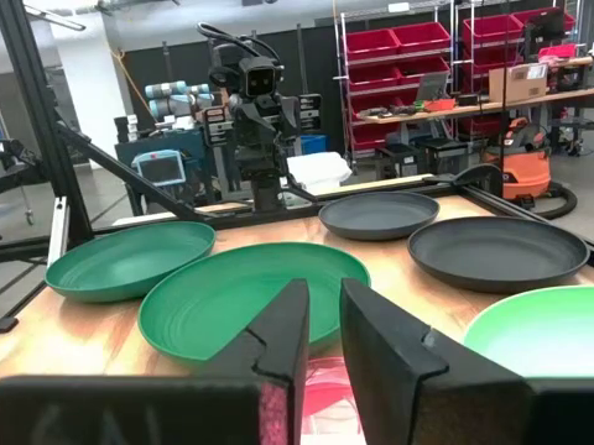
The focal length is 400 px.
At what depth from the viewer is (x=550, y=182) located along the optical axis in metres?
3.342

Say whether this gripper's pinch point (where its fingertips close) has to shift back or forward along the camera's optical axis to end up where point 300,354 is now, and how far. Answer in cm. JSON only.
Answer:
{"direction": "back", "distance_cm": 4.2}

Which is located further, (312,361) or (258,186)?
(258,186)

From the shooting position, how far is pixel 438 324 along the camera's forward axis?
395 mm

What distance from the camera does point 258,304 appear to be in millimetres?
469

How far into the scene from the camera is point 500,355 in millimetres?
314

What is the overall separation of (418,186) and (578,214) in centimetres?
262.9

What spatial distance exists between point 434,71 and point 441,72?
384mm

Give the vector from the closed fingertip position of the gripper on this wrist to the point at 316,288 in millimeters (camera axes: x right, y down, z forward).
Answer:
(16, 60, 372)

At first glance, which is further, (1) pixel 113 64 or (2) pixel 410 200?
(1) pixel 113 64

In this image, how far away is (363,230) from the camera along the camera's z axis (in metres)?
0.593

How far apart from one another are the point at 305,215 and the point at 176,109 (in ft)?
8.607

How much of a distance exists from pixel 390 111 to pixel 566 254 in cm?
320.0

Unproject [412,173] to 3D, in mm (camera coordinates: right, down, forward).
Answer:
(910, -386, 3190)

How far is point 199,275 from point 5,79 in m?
4.555

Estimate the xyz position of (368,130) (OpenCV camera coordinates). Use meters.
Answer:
(0.686, -0.895, 3.908)

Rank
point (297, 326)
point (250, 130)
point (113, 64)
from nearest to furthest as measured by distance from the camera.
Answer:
1. point (297, 326)
2. point (250, 130)
3. point (113, 64)

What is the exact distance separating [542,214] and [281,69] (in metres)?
2.914

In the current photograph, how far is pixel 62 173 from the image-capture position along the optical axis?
686mm

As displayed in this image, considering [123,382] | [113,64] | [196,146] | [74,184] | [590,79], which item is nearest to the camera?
[123,382]

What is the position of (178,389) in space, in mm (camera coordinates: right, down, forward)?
(-10, 14, 34)

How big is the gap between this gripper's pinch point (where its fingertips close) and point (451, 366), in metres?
0.051

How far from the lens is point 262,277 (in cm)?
52.2

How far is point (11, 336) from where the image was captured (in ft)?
1.537

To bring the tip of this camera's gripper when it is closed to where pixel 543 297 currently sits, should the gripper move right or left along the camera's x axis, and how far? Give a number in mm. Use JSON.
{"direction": "right", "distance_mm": 211}

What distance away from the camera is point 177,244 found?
0.673 meters

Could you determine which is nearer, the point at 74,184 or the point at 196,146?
the point at 74,184
